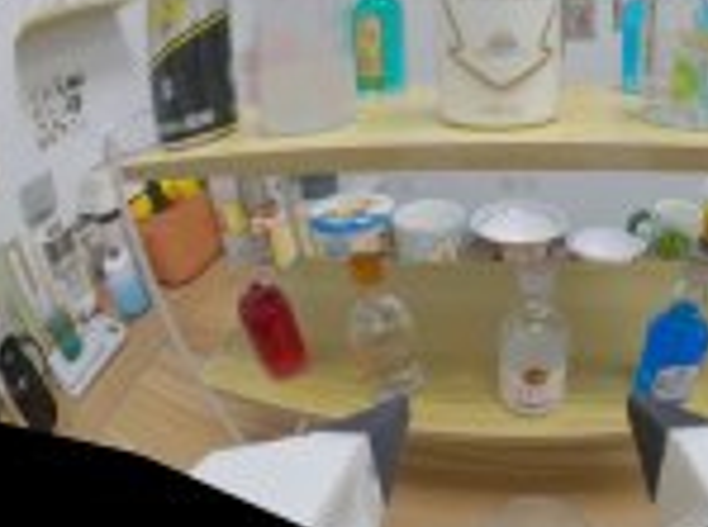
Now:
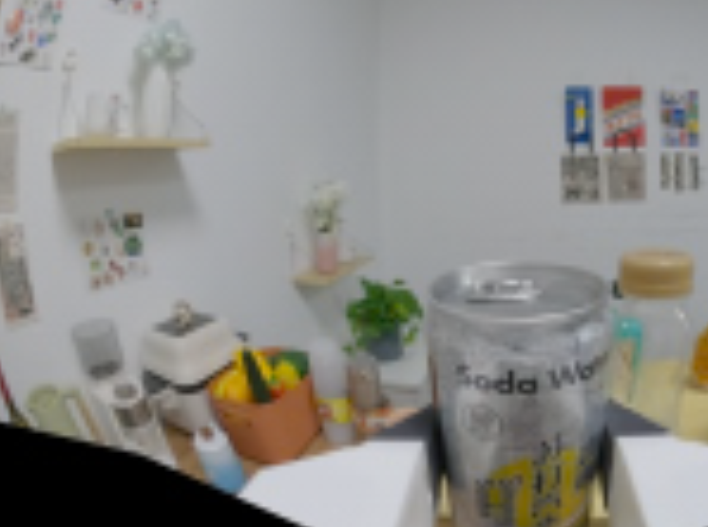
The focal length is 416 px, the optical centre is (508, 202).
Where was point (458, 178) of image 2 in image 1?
hidden
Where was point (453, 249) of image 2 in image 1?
hidden
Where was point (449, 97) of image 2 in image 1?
out of view
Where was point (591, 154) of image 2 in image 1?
out of view
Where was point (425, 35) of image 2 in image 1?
out of view
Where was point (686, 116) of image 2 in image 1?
out of view
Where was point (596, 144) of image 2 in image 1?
out of view
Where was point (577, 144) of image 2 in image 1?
out of view
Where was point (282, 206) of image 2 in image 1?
hidden
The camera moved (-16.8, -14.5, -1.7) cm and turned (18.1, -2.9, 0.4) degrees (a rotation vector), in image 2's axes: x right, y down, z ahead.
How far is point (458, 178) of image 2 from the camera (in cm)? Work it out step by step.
In image 1: hidden, so can't triangulate
Depth ≈ 202.9 cm
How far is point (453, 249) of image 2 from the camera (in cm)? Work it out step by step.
In image 1: hidden, so can't triangulate
Depth ≈ 206.2 cm
